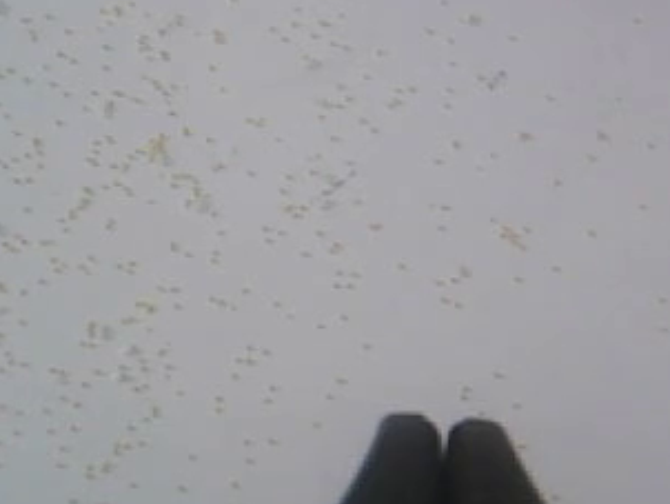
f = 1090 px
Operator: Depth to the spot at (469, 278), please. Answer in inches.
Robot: Approximately 14.3 inches
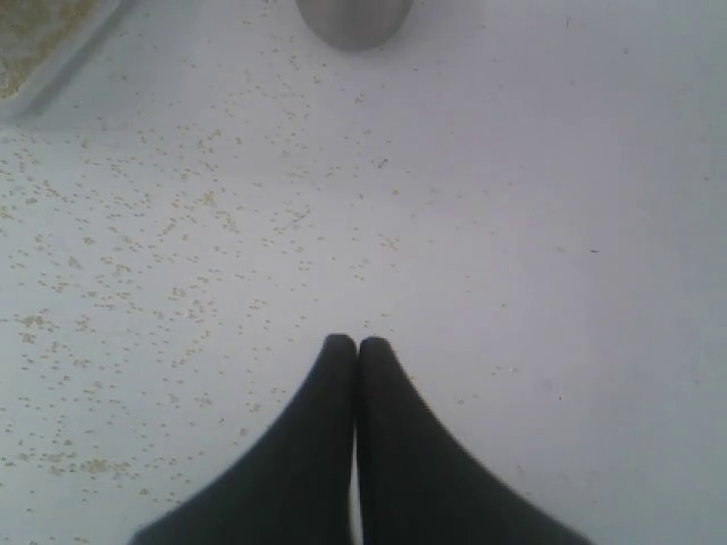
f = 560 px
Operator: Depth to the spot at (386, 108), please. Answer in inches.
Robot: Approximately 15.4 inches
